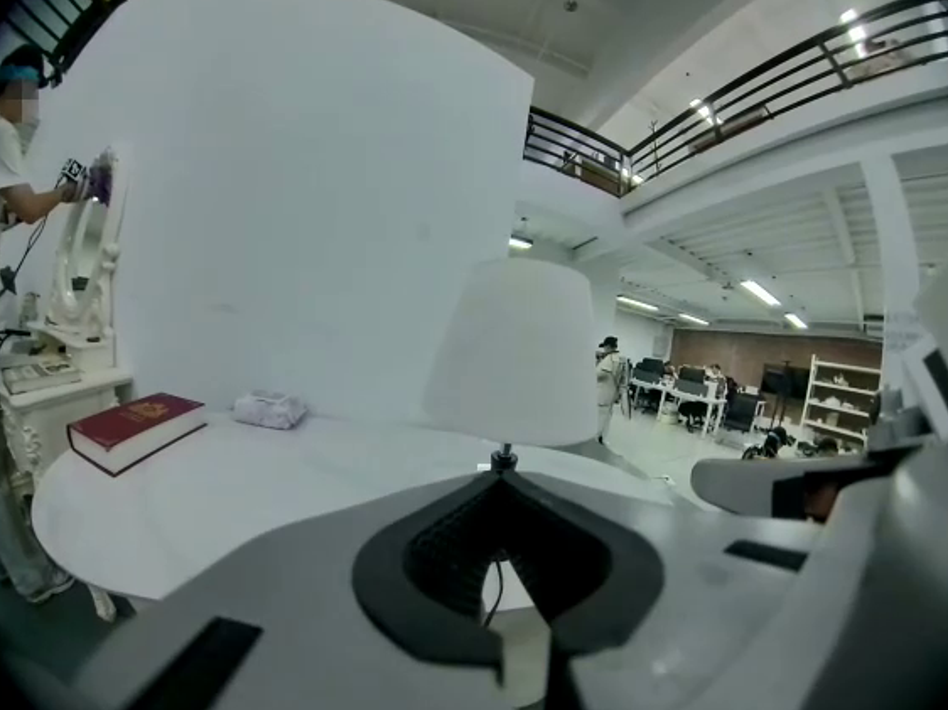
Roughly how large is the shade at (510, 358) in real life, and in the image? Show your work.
Physical size ≈ 17.8 cm
Endpoints: (510, 257), (510, 442)
Apparent size = 442 - 257 = 185 px
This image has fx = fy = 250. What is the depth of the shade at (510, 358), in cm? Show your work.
Distance = focal length * physical size / apparent size = 250 * 17.8 / 185 = 24.1 cm
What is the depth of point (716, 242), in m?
2.450
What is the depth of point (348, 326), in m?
0.626
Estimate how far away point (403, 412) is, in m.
0.690
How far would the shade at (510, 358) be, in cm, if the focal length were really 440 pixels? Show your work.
Distance = focal length * physical size / apparent size = 440 * 17.8 / 185 = 42.3 cm
